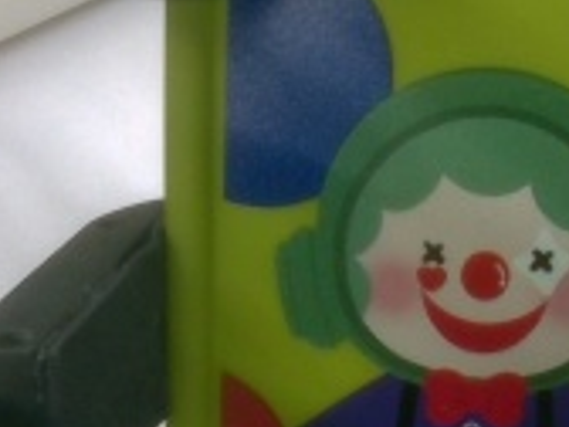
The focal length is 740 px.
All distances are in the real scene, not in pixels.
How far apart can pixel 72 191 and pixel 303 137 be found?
0.195m

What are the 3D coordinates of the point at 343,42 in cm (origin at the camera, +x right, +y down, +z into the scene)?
(0.6, -1.8, 7.5)

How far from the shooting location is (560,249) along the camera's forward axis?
7.5 cm

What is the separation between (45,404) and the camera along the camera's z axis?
5.8 cm

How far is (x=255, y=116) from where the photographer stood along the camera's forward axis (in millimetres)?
78

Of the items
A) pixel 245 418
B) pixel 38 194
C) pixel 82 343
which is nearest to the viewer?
pixel 82 343

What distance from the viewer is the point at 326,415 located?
0.273 ft

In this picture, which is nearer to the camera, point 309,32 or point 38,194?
point 309,32

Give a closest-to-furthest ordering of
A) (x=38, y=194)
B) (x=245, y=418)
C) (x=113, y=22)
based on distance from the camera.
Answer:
(x=245, y=418) → (x=38, y=194) → (x=113, y=22)

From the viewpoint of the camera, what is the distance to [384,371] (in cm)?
8.0

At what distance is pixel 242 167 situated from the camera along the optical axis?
0.079 meters

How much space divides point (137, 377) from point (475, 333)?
35 mm

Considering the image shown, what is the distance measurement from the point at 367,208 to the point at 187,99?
22 mm

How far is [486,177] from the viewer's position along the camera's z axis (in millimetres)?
74

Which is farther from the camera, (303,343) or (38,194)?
(38,194)

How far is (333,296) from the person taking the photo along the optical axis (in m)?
0.080

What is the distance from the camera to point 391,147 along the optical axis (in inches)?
2.97

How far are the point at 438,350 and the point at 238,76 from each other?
36 millimetres

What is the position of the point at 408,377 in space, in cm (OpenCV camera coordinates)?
(1.4, 1.8, 8.0)

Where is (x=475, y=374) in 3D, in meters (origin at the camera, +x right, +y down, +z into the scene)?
(0.021, 0.018, 0.079)

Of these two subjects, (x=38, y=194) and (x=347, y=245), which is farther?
(x=38, y=194)

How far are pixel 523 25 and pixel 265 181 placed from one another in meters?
0.031

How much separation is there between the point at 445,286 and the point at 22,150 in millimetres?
226
